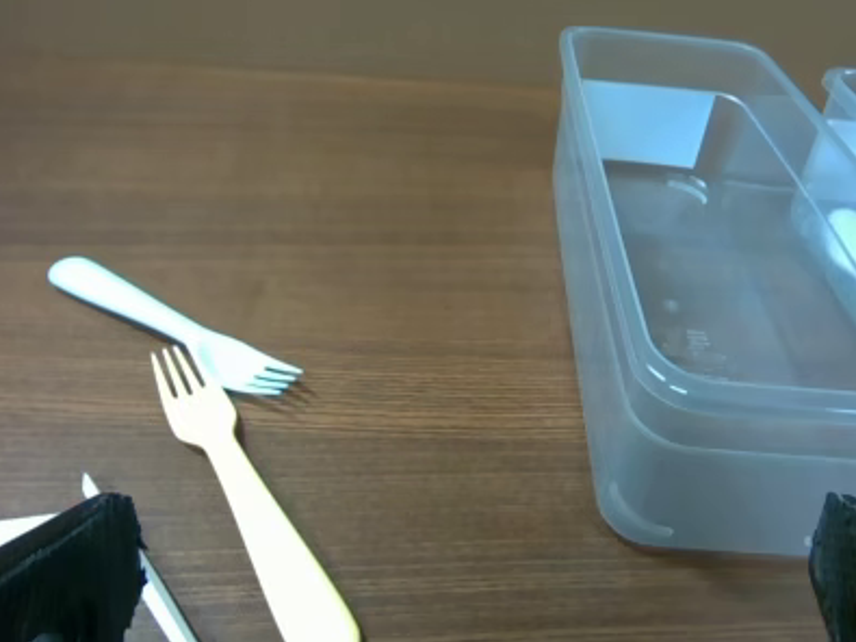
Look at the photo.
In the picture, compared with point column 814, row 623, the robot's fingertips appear higher.
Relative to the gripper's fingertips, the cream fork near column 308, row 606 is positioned 58 millimetres left, 133 millimetres down and 95 millimetres forward.
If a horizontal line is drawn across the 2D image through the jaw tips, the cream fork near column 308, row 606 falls below it.
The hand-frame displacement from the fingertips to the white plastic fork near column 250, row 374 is 104 millimetres left, 107 millimetres down and 196 millimetres forward.
